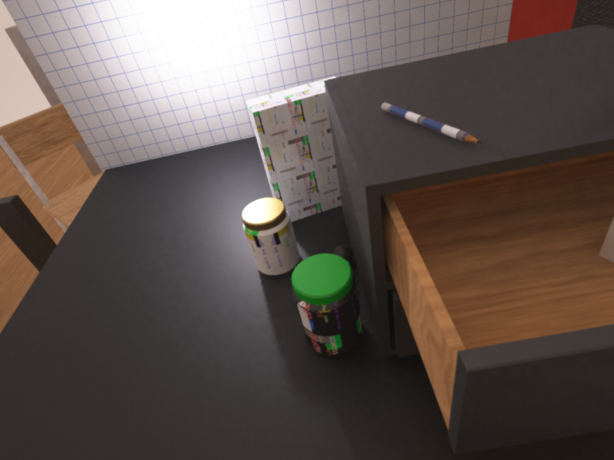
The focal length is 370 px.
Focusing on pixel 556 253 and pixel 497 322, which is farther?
pixel 556 253

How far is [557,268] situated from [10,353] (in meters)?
0.721

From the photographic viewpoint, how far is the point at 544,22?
1.864 meters

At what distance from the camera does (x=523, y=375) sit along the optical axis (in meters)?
0.189

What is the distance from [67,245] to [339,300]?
636 millimetres

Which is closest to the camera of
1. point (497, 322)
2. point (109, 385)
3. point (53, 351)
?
point (497, 322)

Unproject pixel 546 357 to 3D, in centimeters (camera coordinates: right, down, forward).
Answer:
(11.6, 6.2, 18.1)

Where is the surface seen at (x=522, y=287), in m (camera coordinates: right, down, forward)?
(0.192, 0.051, 0.333)

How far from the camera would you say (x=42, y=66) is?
86.8cm

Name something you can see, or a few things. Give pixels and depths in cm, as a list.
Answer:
- jar [328,303]: 40.2 cm
- pen [430,123]: 35.2 cm
- ball [344,253]: 56.0 cm

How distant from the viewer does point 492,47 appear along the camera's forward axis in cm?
51.4

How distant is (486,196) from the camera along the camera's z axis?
0.442 metres

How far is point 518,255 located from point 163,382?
435mm

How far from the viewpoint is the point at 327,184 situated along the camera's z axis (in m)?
0.668

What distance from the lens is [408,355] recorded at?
1.405ft

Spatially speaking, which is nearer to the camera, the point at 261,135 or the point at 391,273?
the point at 391,273

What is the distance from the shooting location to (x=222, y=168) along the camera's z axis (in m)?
0.914

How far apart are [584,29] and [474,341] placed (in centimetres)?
48.3
